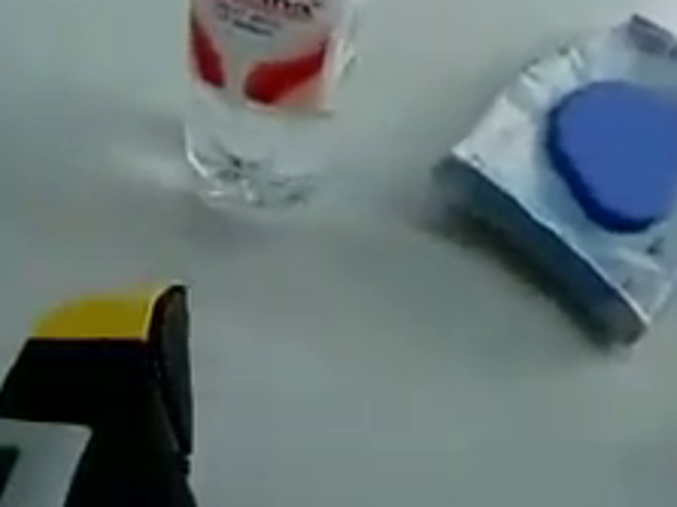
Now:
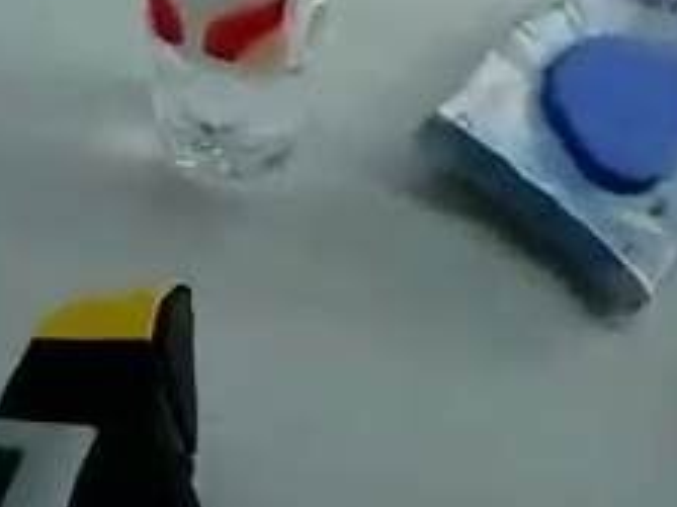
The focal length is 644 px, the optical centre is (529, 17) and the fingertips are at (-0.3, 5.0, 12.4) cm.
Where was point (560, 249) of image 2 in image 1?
[563, 283]
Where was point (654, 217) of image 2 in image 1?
[651, 255]
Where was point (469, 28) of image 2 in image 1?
[478, 67]
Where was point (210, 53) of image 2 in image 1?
[250, 96]
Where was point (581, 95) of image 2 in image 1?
[583, 137]
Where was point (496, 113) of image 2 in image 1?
[505, 154]
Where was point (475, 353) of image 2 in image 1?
[483, 379]
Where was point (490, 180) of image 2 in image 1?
[501, 218]
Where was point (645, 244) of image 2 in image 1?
[642, 280]
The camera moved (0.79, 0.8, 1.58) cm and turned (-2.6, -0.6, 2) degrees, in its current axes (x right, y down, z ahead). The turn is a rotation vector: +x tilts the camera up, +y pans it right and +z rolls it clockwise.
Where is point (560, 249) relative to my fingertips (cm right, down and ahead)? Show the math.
Match in image 1: (563, 283)
Lens distortion: too large to triangulate
Estimated depth: about 23.1 cm
Right of the camera: about 1.2 cm
Down from the camera: about 8.7 cm
Offset = (right, down, depth) - fingertips = (1.2, 8.7, 23.1) - (-0.3, 5.0, 12.4) = (1.5, 3.7, 10.7) cm
Between the fingers? no
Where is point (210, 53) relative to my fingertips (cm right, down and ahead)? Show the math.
Match in image 1: (250, 96)
Lens distortion: too large to triangulate
Estimated depth: about 15.9 cm
Right of the camera: about -8.6 cm
Down from the camera: about 1.0 cm
Offset = (right, down, depth) - fingertips = (-8.6, 1.0, 15.9) - (-0.3, 5.0, 12.4) = (-8.3, -4.0, 3.5) cm
Between the fingers? no
